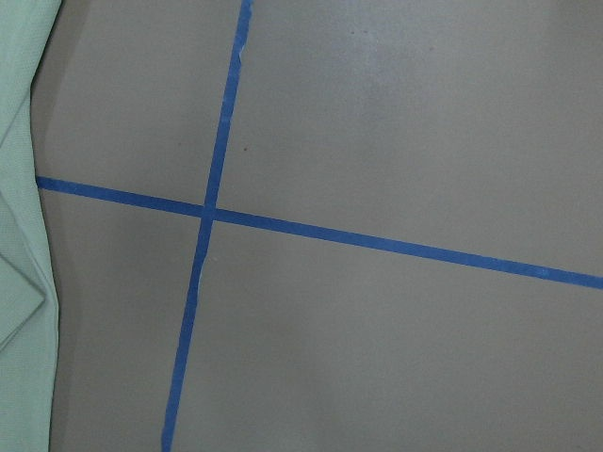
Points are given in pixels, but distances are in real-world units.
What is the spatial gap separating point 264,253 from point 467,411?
0.214 m

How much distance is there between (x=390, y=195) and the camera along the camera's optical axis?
0.360m

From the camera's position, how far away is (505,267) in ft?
1.184

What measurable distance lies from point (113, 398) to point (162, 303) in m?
0.090

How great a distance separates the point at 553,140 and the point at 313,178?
201 mm

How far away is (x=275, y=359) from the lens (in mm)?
362

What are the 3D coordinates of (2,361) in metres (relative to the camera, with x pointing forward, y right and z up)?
(0.361, -0.250, -0.114)

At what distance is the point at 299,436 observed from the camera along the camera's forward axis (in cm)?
36.3

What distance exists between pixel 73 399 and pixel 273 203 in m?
0.234

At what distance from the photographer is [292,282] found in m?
0.361

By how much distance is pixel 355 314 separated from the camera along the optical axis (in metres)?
0.362

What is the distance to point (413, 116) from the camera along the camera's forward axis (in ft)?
1.178

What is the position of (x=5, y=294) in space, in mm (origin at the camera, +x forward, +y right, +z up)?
(360, -247, -58)

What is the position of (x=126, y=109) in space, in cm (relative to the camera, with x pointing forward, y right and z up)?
(36.0, -14.5, 9.5)

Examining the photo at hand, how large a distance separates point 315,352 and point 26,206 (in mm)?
262

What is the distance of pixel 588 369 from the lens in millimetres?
362

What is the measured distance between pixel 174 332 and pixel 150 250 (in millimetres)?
72

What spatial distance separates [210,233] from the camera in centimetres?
36.1
